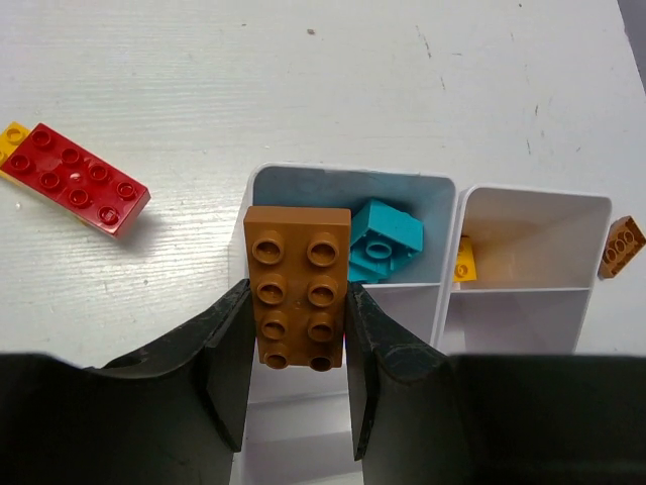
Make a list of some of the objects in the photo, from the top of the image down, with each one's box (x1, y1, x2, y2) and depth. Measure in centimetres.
red toy brick: [0, 123, 150, 237]; 20.9 cm
white plastic bin: [229, 164, 456, 485]; 26.9 cm
white plastic bin: [438, 186, 612, 354]; 25.2 cm
teal toy brick: [349, 199, 424, 282]; 20.3 cm
yellow toy brick: [453, 236, 477, 282]; 28.3 cm

